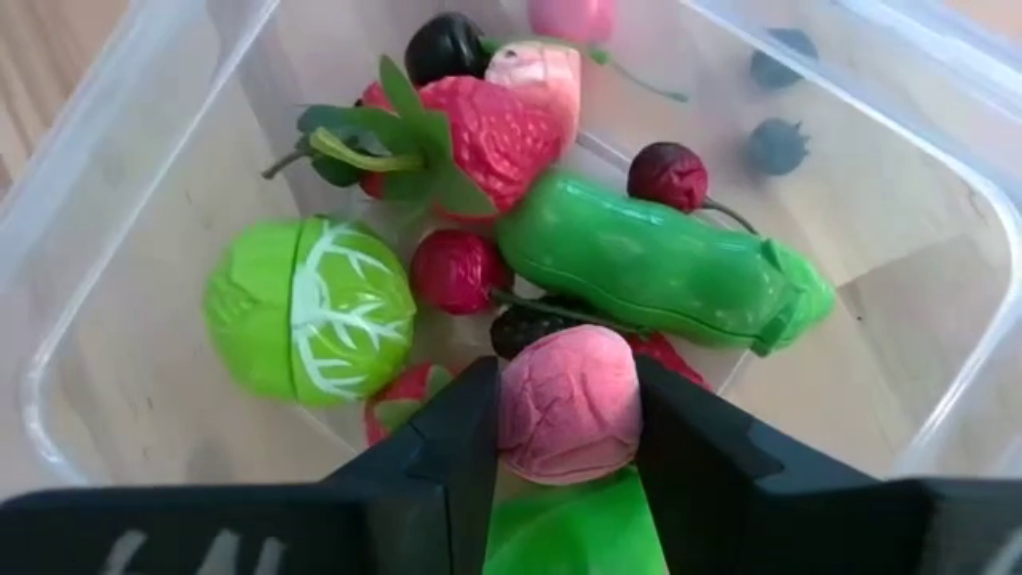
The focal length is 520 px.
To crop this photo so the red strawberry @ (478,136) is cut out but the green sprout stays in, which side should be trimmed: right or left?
Right

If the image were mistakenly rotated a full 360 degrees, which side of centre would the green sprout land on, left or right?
Left

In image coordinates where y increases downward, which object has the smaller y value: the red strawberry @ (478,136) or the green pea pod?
The red strawberry

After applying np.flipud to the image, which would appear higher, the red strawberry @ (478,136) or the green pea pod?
The green pea pod

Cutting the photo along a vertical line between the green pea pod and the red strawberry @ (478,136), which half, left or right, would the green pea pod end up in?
Right

